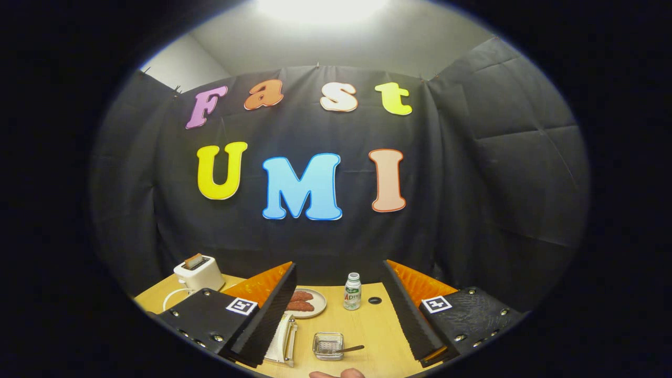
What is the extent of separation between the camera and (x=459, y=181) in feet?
2.177

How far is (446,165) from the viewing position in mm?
741

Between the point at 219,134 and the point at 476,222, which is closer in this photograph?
the point at 476,222

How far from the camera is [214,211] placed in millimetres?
683

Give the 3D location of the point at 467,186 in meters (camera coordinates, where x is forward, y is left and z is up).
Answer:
(0.617, -0.570, 0.048)

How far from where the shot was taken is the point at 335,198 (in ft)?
2.334

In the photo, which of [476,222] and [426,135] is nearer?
[476,222]

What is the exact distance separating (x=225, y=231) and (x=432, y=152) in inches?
43.86

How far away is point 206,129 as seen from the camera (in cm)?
66.5

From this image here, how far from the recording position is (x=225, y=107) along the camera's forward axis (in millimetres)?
674

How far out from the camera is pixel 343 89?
727 mm

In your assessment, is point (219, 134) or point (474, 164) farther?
point (219, 134)

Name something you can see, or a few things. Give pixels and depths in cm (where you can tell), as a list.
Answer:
- small wire basket (328, 345)
- wooden table (362, 328)
- small bottle (352, 291): 46.9 cm
- pale plate (318, 304): 52.1 cm
- white toaster (199, 273)
- spoon (351, 348)

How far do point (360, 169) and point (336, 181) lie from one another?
0.390 ft

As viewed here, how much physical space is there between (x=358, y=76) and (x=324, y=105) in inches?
12.50

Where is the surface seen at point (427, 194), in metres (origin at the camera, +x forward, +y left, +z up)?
(0.761, -0.425, 0.008)

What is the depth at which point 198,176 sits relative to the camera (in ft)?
2.192

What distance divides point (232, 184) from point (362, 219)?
62.1 centimetres
